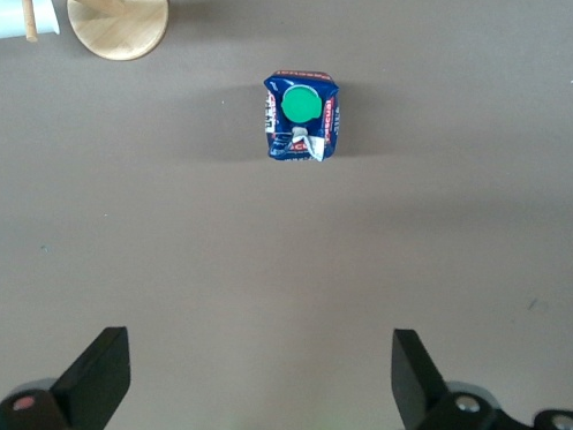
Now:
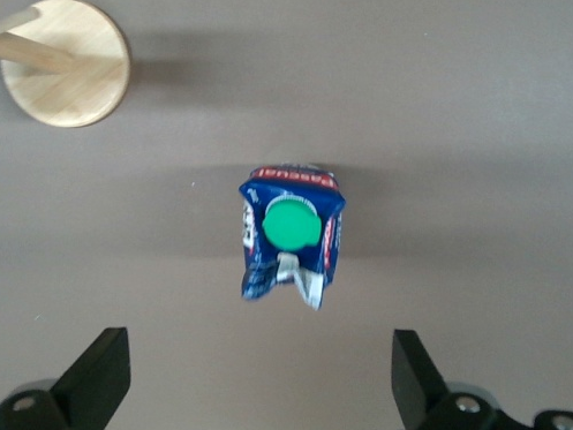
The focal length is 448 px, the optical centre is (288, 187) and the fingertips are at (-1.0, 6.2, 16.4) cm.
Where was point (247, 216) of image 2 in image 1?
[269, 109]
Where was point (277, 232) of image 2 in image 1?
[291, 110]
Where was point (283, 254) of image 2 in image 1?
[296, 127]
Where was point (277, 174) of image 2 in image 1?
[290, 73]
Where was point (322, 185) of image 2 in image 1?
[322, 78]
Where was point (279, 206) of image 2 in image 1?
[292, 92]
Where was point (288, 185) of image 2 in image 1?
[298, 78]
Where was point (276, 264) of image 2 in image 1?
[291, 134]
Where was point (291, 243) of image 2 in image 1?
[301, 119]
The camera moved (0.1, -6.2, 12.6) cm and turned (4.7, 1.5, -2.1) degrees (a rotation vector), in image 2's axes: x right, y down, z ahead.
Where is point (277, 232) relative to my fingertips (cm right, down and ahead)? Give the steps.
Match in image 1: (291, 110)
Lens distortion: small
Without the rotation = (291, 110) rotated by (-4.7, -1.5, 2.1) degrees = (281, 147)
Shift in y = 147 - 232 = -85 px
Pixels from centre = 147 - 187 = -40 px
Depth = (focal length × move down - pixels from centre × move ahead) / shift = (448 × (-6.2) - (-40) × 12.6) / (-85) = (-2777.6 - (-504)) / (-85) = -2273.6 / (-85) = 26.7 cm
Right of the camera = (x - centre x) × depth / focal length = (277 - 288) × 26.7 / 448 = -0.7 cm
Down from the camera = (y - centre y) × depth / focal length = (232 - 187) × 26.7 / 448 = 2.7 cm
From the fingertips = (right, down, depth) - fingertips = (-0.7, 2.7, 26.7) - (-1.0, 6.2, 16.4) = (0.3, -3.5, 10.3) cm
Between the fingers? no
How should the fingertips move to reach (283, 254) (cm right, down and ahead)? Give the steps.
Match in image 1: (296, 127)
Lens distortion: small
Without the rotation = (296, 127) rotated by (-4.7, -1.5, 2.1) degrees = (286, 164)
Shift in y = 164 - 254 = -90 px
Pixels from centre = 164 - 187 = -23 px
Depth = (focal length × move down - pixels from centre × move ahead) / shift = (448 × (-6.2) - (-23) × 12.6) / (-90) = (-2777.6 - (-289.8)) / (-90) = -2487.8 / (-90) = 27.6 cm
Right of the camera = (x - centre x) × depth / focal length = (283 - 288) × 27.6 / 448 = -0.3 cm
Down from the camera = (y - centre y) × depth / focal length = (254 - 187) × 27.6 / 448 = 4.1 cm
From the fingertips = (right, down, depth) - fingertips = (-0.3, 4.1, 27.6) - (-1.0, 6.2, 16.4) = (0.7, -2.1, 11.2) cm
Between the fingers? no
